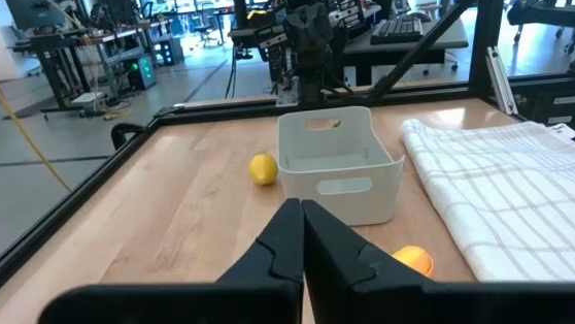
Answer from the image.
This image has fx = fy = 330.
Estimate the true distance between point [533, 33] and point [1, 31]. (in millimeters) 7324 millimeters.
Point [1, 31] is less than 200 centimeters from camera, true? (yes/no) No.
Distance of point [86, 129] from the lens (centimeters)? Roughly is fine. 349 centimeters.
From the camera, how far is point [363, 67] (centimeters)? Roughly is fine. 108 centimeters.
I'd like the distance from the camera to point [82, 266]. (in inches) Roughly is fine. 15 inches.
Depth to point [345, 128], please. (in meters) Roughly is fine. 0.52 meters.
